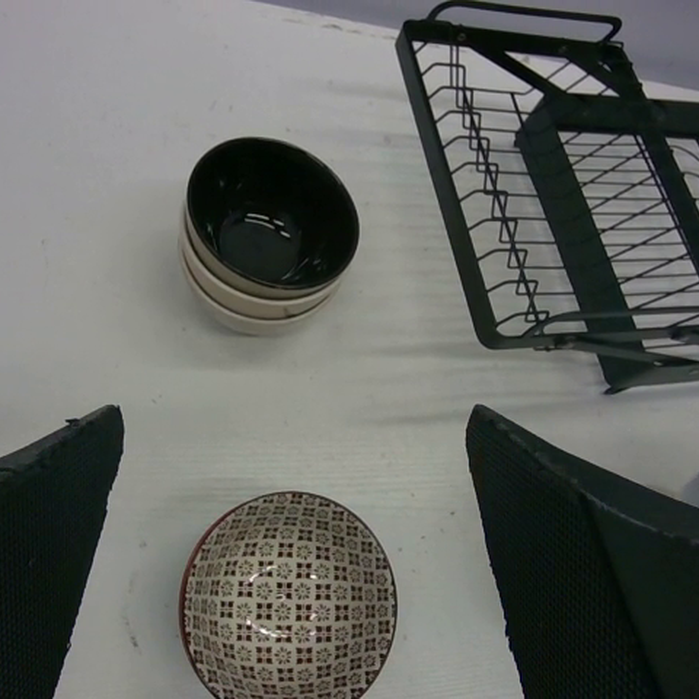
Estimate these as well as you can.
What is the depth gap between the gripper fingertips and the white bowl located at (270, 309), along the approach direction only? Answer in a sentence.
Projected onto the approach axis, the distance from the fingertips to the white bowl located at (270, 309) comes to 181 millimetres.
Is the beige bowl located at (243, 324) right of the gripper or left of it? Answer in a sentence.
To line up with the beige bowl located at (243, 324), the gripper must shift left.
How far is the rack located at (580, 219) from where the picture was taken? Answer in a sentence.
In camera coordinates, the rack has a depth of 496 millimetres.
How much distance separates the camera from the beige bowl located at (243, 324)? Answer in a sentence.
The camera is separated from the beige bowl located at (243, 324) by 382 millimetres.
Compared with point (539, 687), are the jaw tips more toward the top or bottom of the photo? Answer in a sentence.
The jaw tips are nearer the top of the photo than point (539, 687).
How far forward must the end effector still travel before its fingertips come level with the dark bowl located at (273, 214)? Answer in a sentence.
Depth-wise, along the approach, the dark bowl located at (273, 214) lies in front of the fingers by 261 millimetres.
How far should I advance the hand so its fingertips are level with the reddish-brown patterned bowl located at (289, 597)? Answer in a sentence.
Along the gripper's pointing direction, the reddish-brown patterned bowl located at (289, 597) lies ahead of the fingertips by 39 millimetres.
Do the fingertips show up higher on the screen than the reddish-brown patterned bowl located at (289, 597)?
Yes.
